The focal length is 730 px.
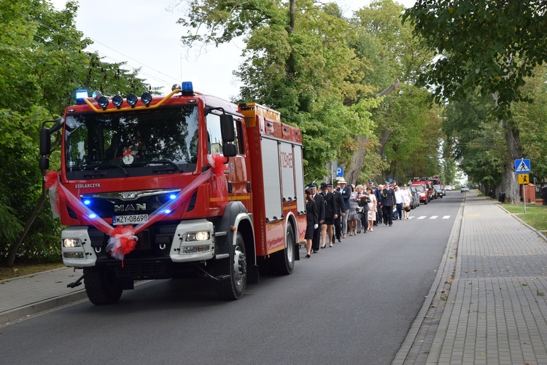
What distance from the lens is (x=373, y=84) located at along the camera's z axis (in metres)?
50.5

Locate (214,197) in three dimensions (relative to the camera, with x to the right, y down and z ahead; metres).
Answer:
(-0.82, 0.21, 10.09)

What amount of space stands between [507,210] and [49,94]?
30918 millimetres

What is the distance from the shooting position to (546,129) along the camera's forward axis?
4828cm

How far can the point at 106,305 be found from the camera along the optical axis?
11.2 m

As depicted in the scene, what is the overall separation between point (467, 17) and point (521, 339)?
5.08 meters

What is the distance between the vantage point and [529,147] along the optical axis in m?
49.9

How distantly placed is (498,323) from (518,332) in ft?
1.72

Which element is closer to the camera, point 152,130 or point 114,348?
point 114,348

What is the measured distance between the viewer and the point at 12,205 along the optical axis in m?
16.8

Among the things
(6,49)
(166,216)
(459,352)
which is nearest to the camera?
(459,352)

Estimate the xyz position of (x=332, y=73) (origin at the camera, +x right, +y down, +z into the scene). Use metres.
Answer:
(2.78, -5.12, 34.16)

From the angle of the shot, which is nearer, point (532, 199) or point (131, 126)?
point (131, 126)

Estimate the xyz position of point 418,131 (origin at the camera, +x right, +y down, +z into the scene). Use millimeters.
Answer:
(14761, -5205, 74375)

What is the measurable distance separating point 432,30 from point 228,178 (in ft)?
12.2

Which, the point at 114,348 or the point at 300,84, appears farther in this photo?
the point at 300,84

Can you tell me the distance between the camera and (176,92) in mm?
10336

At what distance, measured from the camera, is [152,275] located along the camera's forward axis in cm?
1016

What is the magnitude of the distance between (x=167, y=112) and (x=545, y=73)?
41.7 meters

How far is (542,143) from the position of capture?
49938 mm

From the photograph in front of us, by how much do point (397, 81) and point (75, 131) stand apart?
139 ft

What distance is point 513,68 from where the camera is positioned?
447 inches

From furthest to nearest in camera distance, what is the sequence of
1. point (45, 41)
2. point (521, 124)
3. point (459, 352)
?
point (521, 124) → point (45, 41) → point (459, 352)
